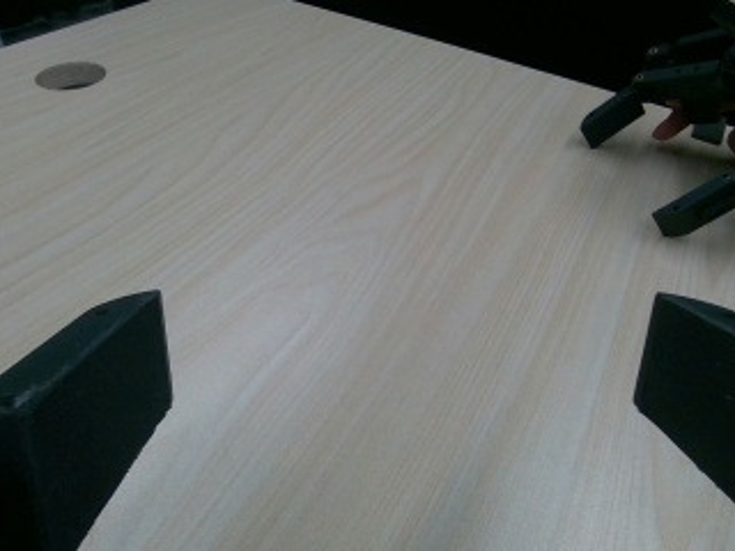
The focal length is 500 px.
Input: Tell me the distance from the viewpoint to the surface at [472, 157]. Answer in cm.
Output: 33.3 centimetres.
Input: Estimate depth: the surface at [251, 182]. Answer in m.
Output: 0.296 metres.
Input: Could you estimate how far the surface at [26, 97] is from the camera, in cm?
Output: 34.8 centimetres.
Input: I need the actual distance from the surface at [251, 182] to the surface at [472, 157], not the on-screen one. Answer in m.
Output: 0.145 metres.
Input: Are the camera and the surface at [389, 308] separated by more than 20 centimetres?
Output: Yes.
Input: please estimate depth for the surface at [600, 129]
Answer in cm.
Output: 34.2 centimetres.
